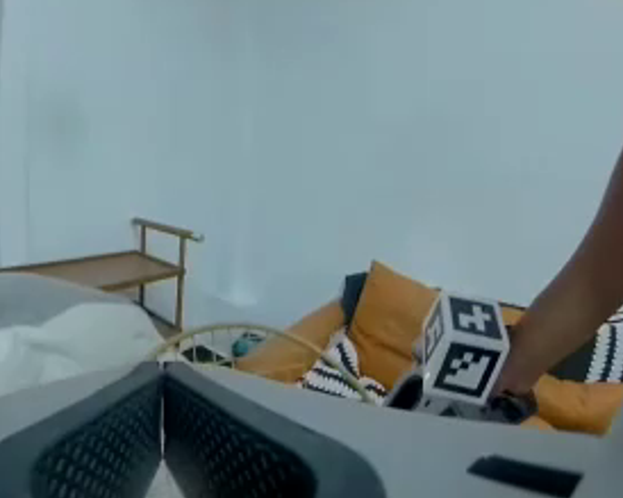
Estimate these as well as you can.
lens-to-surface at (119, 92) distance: 0.99 meters
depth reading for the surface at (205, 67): 1.32 meters
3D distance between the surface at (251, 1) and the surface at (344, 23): 0.49 meters
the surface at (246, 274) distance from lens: 1.71 meters
